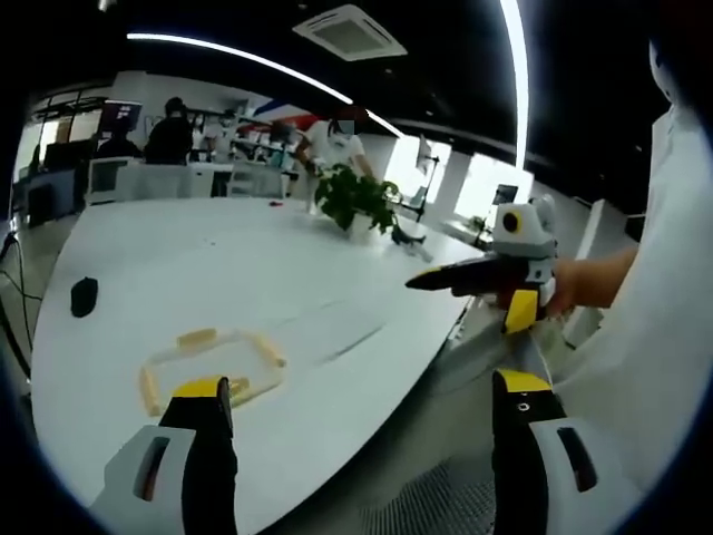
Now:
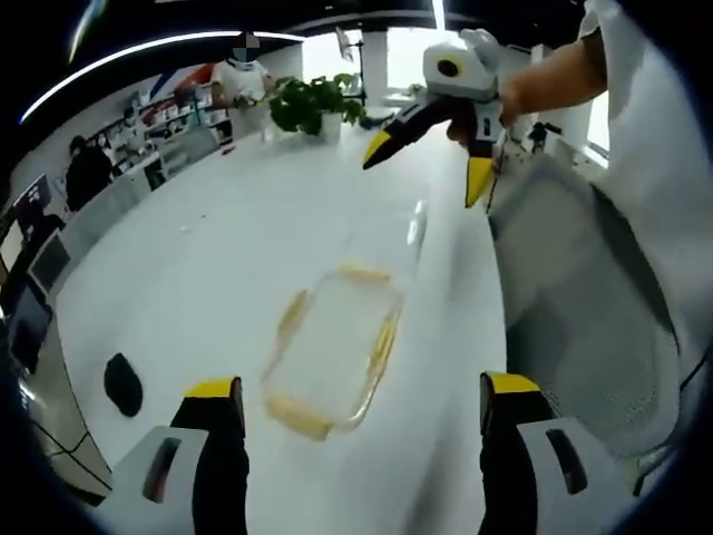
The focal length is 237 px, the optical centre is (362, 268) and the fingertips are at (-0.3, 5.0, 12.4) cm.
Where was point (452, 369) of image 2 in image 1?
[266, 456]
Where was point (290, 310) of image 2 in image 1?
[195, 334]
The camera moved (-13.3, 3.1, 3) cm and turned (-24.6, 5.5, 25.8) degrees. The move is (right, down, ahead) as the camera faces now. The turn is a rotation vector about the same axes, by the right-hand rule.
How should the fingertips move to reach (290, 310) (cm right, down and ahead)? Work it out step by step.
Same point in image 1: (195, 334)
Lens distortion: too large to triangulate
Depth by eye ≈ 23.4 cm
Right of the camera ≈ -7.5 cm
Down from the camera ≈ 4.3 cm
From the fingertips = (right, down, depth) − fingertips = (-7.5, 4.3, 23.4) − (-0.3, 5.0, 12.4) = (-7.2, -0.7, 11.0) cm
Is that point where the fingertips would close? no
